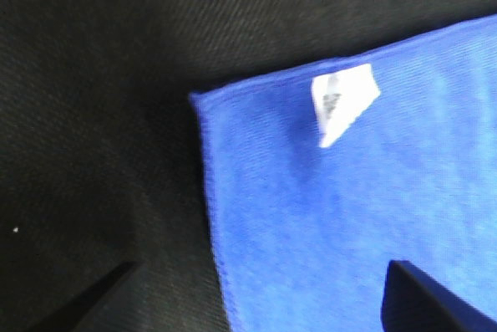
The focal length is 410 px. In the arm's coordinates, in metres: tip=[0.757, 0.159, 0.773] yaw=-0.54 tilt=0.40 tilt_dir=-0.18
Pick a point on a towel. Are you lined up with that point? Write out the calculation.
Towel: pixel (426, 183)
Spot straight below the gripper: (224, 242)
Gap right in the image ~ 0.097 m
Gap up in the image ~ 0.016 m
Image right, in the arm's axes = (cos(yaw), sin(yaw)) = (cos(-0.54), sin(-0.54)) = (0.858, -0.514)
Image up, in the arm's axes = (-sin(yaw), cos(yaw)) = (0.514, 0.858)
Move = gap right * image right + gap up * image up = 0.097 * (0.858, -0.514) + 0.016 * (0.514, 0.858) = (0.091, -0.036) m
Target = tip + move = (0.757, 0.159) + (0.091, -0.036) = (0.848, 0.123) m
Length of the move = sqrt(0.091**2 + (-0.036)**2) = 0.098 m
Lined up (within 0.02 m)? 0.098 >= 0.02, so no
